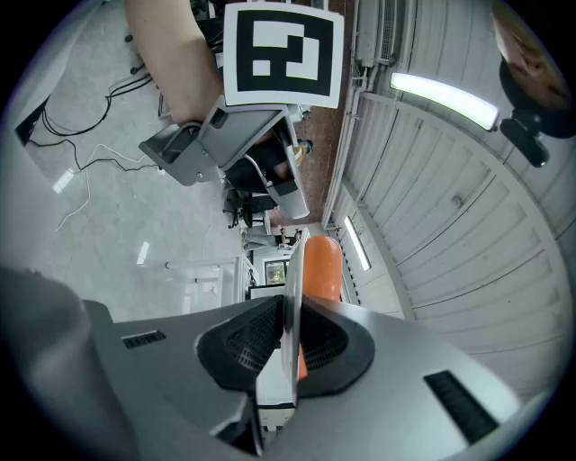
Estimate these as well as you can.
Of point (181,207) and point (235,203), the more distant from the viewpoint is point (235,203).
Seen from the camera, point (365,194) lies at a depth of 251 centimeters.
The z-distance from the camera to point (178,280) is 111 centimeters.
